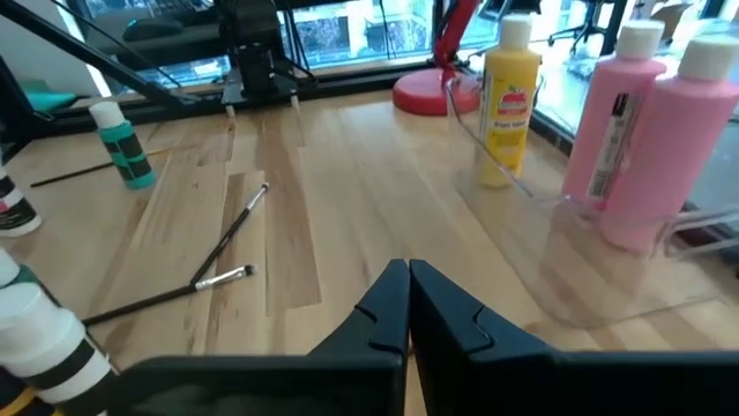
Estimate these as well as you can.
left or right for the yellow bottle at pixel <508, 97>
right
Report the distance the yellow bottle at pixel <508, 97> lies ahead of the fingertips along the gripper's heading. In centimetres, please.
26
